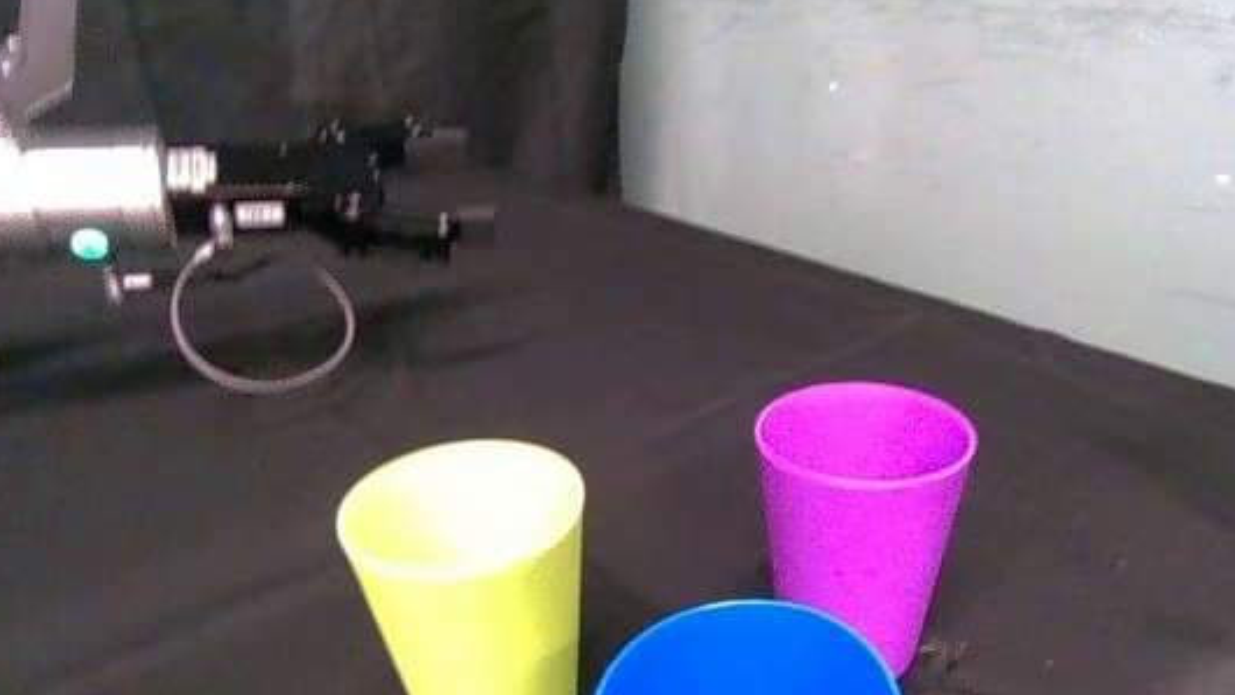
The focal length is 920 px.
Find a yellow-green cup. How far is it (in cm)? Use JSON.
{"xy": [460, 537], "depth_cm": 26.8}
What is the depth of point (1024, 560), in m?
0.347
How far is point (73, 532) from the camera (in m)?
0.378
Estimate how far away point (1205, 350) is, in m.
0.722
